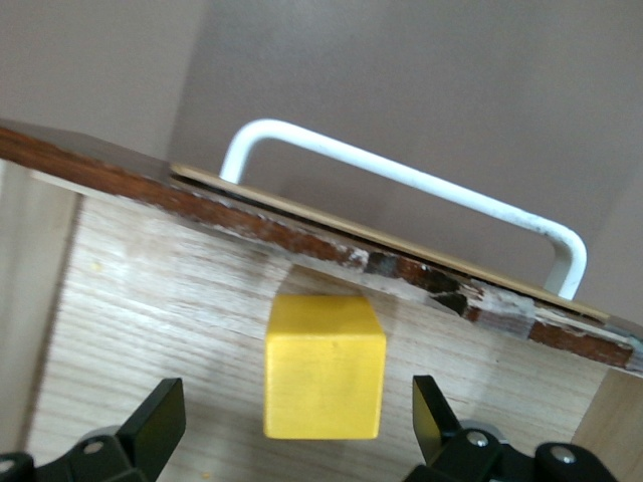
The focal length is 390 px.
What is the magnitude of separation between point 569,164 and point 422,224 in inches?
4.90

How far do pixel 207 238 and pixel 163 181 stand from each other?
0.07m

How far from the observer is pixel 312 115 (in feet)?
0.94

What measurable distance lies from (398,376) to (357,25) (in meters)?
0.24

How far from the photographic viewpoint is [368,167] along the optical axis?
6.25 inches

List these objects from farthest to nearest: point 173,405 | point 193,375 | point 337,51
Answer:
point 337,51 → point 193,375 → point 173,405

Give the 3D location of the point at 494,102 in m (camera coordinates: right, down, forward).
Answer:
(0.129, -0.105, 0.291)

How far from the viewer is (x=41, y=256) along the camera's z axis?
0.17 m

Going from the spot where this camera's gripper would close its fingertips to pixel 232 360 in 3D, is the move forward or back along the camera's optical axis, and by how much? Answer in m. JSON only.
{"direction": "forward", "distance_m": 0.046}

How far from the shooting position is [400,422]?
0.732 ft

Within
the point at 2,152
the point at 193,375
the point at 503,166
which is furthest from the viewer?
the point at 503,166

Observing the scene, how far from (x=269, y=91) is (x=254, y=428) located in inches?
8.84

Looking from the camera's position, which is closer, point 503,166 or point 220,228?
point 220,228

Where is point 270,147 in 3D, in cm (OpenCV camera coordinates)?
(-4.0, -7.2, 29.2)

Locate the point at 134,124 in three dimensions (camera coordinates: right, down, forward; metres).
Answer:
(-0.139, -0.087, 0.284)

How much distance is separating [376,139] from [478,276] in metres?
0.17

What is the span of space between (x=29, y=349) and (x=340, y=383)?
15.6cm

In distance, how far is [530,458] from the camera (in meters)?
0.10

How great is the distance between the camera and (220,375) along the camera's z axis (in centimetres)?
21.2

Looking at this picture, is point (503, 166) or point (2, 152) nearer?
point (2, 152)

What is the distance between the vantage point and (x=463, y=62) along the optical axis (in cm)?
28.2

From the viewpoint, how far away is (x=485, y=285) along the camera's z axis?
143 mm

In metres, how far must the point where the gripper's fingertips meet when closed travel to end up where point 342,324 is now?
0.03

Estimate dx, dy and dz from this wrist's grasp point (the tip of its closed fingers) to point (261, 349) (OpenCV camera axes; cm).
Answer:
(-2.3, -0.2, 4.6)

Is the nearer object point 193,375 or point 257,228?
point 257,228

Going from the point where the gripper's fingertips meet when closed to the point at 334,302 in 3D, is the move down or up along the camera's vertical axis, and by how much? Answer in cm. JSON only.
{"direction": "up", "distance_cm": 3.0}

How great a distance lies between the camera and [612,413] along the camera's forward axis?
0.21 m
